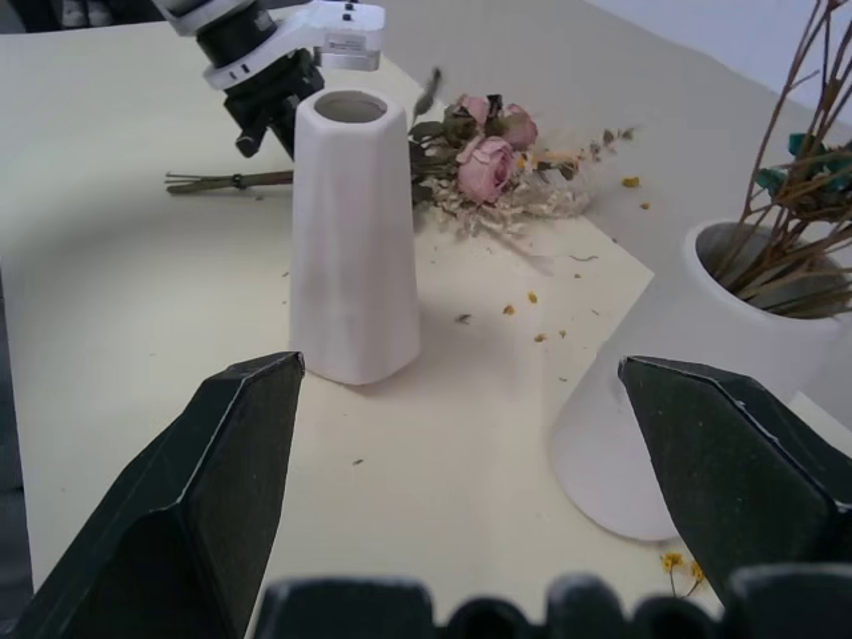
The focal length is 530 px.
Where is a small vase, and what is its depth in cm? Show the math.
Pixel: (353, 282)
Opposite edges: (354, 89), (354, 384)
Size in the image = 384 - 89 = 295 px
Actual size ≈ 14.8 cm
Depth = focal length × actual size / size in the image = 530 × 14.8 / 295 = 26.6 cm
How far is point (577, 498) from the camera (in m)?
0.251
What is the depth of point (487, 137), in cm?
40.2
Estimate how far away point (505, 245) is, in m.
0.401
